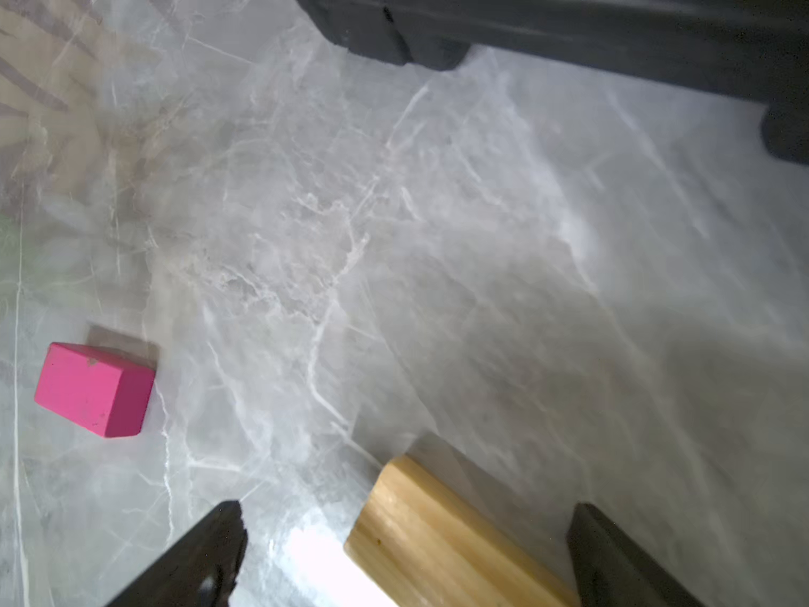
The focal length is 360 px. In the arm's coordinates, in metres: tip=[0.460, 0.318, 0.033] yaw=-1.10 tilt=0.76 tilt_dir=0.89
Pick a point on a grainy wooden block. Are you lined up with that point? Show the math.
Grainy wooden block: pixel (453, 566)
Spot straight below the gripper: (416, 518)
Error right in the picture: about 0.011 m
Error up in the picture: about -0.010 m
Picture right, in the arm's axes = (cos(yaw), sin(yaw)) = (cos(-1.10), sin(-1.10)) = (0.454, -0.891)
Picture up, in the arm's axes = (-sin(yaw), cos(yaw)) = (0.891, 0.454)
Move = error right * picture right + error up * picture up = 0.011 * (0.454, -0.891) + (-0.010) * (0.891, 0.454) = (-0.004, -0.014) m
Target = tip + move = (0.460, 0.318) + (-0.004, -0.014) = (0.456, 0.304) m
Distance to move = sqrt((-0.004)^2 + (-0.014)^2) = 0.015 m
Lined up (within 0.02 m)? 0.015 < 0.02, so yes
